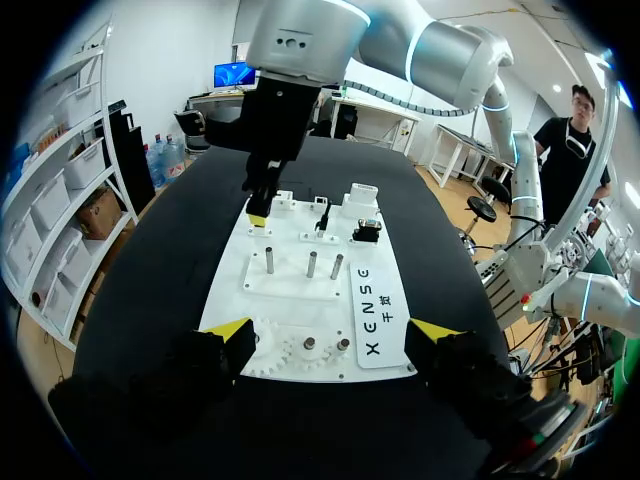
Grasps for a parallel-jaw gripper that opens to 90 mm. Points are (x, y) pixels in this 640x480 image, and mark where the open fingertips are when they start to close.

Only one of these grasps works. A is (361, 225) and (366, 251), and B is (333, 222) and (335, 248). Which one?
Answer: A

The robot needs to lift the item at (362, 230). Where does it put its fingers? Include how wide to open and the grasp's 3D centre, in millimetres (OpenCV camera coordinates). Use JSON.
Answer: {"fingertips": [[346, 236], [381, 239]], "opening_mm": 58, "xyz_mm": [54, -10, 325]}

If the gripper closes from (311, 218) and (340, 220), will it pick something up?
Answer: Yes

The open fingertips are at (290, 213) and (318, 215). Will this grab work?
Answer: No

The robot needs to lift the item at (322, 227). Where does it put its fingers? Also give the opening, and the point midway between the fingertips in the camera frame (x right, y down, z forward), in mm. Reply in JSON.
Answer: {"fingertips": [[310, 221], [333, 225]], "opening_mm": 37, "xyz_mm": [-12, -34, 337]}

